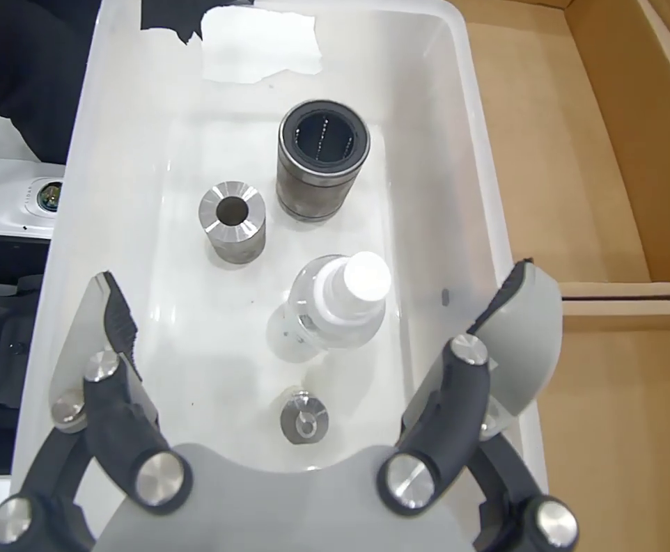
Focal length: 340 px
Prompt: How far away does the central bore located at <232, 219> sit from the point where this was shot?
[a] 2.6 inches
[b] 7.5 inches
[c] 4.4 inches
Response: b

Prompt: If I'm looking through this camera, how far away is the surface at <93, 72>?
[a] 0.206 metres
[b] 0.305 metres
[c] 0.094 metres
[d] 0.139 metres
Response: d

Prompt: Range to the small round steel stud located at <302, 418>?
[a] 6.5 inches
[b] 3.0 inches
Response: a

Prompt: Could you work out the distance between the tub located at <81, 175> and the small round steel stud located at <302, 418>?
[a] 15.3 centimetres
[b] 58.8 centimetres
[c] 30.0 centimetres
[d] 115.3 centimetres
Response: a

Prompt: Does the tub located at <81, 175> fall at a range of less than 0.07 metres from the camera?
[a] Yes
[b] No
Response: b

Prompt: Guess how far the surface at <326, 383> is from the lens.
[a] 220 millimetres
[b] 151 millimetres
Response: a

